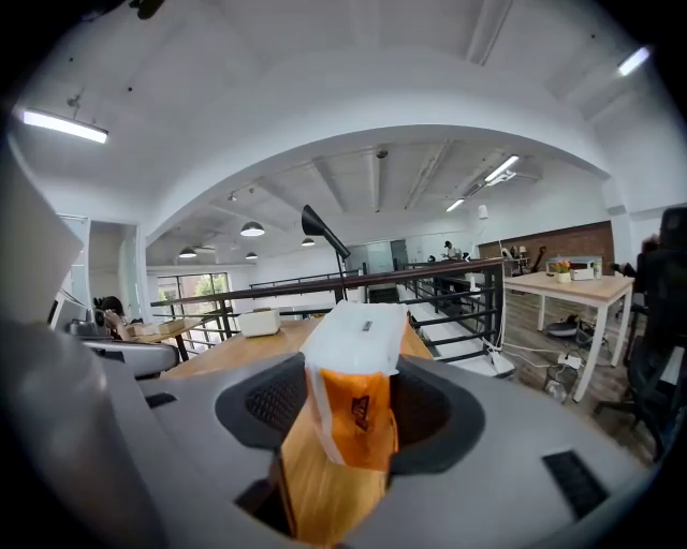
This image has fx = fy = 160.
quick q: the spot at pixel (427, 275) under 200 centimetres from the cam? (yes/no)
Yes.
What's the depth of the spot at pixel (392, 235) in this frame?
635 centimetres.
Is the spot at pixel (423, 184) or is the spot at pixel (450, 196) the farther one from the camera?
The spot at pixel (450, 196).
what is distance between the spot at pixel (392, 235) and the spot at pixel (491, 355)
580 centimetres.
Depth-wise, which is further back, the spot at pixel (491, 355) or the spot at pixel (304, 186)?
The spot at pixel (304, 186).
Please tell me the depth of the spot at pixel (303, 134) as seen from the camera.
116 centimetres.
